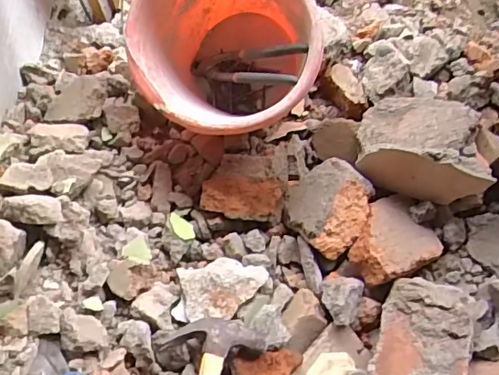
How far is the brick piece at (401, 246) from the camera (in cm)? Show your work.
Edge pixels: (365, 283), (435, 233)
Actual size ≈ 11.6 cm
Size in the image = √((435 - 365)² + (283 - 233)²) = 86 px
Focal length ≈ 520 px
Depth = focal length · actual size / size in the image = 520 · 11.6 / 86 = 70.1 cm
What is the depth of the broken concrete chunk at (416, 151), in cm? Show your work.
Edge pixels: (355, 164), (489, 165)
Actual size ≈ 18.4 cm
Size in the image = √((489 - 355)² + (165 - 164)²) = 134 px
Depth = focal length · actual size / size in the image = 520 · 18.4 / 134 = 71.4 cm
